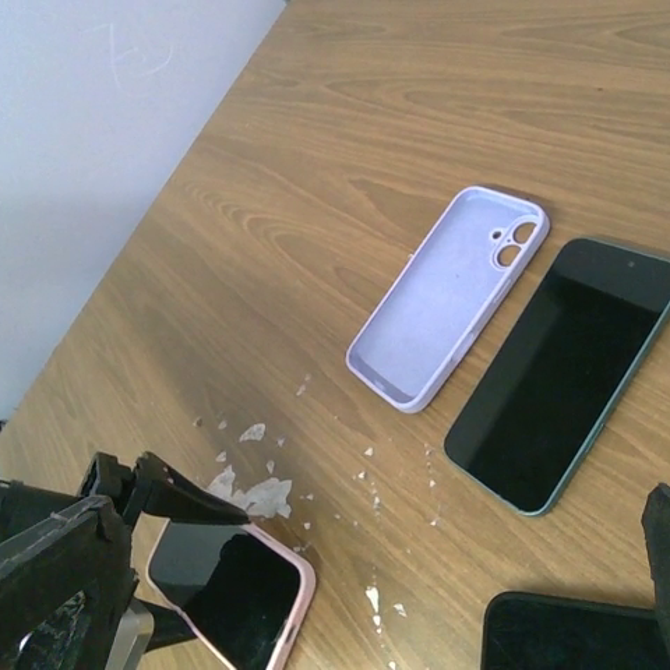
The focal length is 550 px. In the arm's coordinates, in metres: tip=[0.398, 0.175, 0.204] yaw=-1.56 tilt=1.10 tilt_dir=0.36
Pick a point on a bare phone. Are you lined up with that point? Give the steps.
Bare phone: pixel (564, 370)
Spot straight below the gripper: (630, 600)
Offset right in the picture: about -0.008 m
Offset up in the picture: about 0.108 m
Picture right, in the arm's axes = (cos(yaw), sin(yaw)) = (cos(-1.56), sin(-1.56)) = (0.011, -1.000)
Picture up, in the arm's axes = (-sin(yaw), cos(yaw)) = (1.000, 0.011)
Move = offset right * picture right + offset up * picture up = -0.008 * (0.011, -1.000) + 0.108 * (1.000, 0.011) = (0.108, 0.009) m
New position = tip + move = (0.398, 0.175) + (0.108, 0.009) = (0.506, 0.184) m
Length of the move = sqrt(0.108^2 + 0.009^2) = 0.108 m
Lined up (within 0.02 m)? 0.108 >= 0.02, so no
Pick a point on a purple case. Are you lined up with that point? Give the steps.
Purple case: pixel (450, 296)
Spot straight below the gripper: (630, 600)
Offset right in the picture: about -0.071 m
Offset up in the picture: about 0.180 m
Picture right, in the arm's axes = (cos(yaw), sin(yaw)) = (cos(-1.56), sin(-1.56)) = (0.011, -1.000)
Picture up, in the arm's axes = (-sin(yaw), cos(yaw)) = (1.000, 0.011)
Move = offset right * picture right + offset up * picture up = -0.071 * (0.011, -1.000) + 0.180 * (1.000, 0.011) = (0.179, 0.073) m
New position = tip + move = (0.398, 0.175) + (0.179, 0.073) = (0.577, 0.248) m
Length of the move = sqrt(0.179^2 + 0.073^2) = 0.193 m
Lined up (within 0.02 m)? 0.193 >= 0.02, so no
